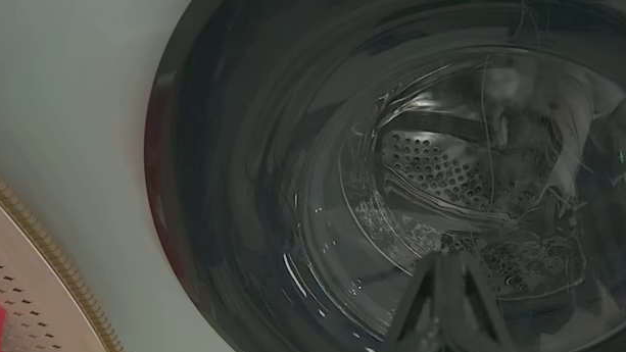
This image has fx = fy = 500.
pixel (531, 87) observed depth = 12.8 inches
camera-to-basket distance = 17.9 inches
